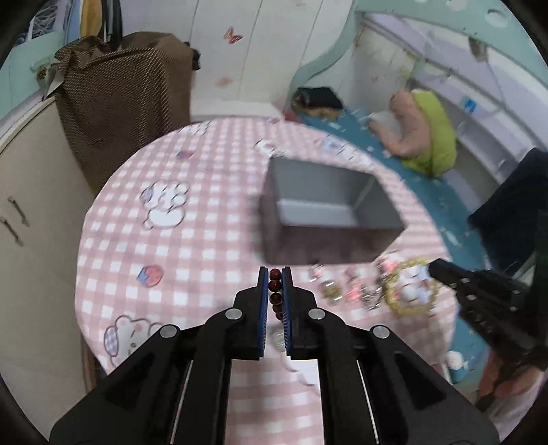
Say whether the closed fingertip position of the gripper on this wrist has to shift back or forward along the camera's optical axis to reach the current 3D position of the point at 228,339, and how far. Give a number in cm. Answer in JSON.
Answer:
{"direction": "back", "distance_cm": 6.7}

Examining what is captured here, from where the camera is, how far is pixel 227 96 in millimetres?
1283

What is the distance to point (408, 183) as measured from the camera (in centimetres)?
104.0

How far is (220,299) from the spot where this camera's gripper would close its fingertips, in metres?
0.074

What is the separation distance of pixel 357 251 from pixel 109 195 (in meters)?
0.311

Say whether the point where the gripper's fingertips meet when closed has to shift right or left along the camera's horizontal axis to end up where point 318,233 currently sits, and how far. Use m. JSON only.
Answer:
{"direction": "right", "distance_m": 0.037}

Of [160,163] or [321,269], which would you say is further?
[160,163]

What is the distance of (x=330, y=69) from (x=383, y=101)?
658 mm

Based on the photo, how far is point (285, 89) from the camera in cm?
134.6

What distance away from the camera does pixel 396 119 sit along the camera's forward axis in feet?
3.991

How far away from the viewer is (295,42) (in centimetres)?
105.6

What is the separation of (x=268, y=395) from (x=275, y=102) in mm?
1659

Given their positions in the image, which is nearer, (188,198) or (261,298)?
(261,298)

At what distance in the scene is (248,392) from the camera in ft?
0.410

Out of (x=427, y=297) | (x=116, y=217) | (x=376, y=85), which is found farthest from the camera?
(x=376, y=85)

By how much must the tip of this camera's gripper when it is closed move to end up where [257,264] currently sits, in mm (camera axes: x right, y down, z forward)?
(-17, 9, 75)

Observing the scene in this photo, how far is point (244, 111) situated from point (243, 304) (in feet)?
4.440

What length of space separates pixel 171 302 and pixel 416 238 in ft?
1.158

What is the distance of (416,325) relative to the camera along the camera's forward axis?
19.0 centimetres

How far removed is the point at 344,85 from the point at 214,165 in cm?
163.5

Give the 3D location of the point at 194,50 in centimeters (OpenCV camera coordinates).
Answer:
(-45.7, -97.4, 84.2)

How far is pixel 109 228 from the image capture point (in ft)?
0.604

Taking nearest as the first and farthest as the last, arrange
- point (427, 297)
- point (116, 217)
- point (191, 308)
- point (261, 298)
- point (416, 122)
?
point (261, 298), point (191, 308), point (116, 217), point (427, 297), point (416, 122)

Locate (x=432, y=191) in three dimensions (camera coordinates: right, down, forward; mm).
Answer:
(1035, -193, 1088)

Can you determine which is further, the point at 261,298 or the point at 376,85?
the point at 376,85

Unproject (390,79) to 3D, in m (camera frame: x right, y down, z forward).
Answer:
(1.056, -1.279, 1.374)

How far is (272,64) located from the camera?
1167 mm
